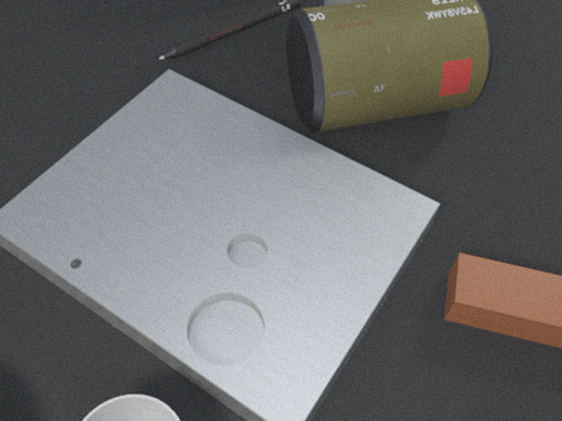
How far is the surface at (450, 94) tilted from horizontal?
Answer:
89 degrees
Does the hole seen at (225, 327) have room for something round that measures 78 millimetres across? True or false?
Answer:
false
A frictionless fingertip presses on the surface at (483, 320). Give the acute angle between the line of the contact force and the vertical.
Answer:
90 degrees
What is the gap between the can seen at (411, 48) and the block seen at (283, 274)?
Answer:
10 millimetres
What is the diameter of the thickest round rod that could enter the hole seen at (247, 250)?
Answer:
21 millimetres
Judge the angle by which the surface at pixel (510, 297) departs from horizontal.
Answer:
0 degrees
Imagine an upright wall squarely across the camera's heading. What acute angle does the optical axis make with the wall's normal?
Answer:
54 degrees
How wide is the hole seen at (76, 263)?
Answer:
6 millimetres
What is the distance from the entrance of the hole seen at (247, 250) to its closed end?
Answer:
8 millimetres
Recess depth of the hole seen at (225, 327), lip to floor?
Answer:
8 millimetres
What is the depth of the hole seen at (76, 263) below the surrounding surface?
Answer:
7 millimetres
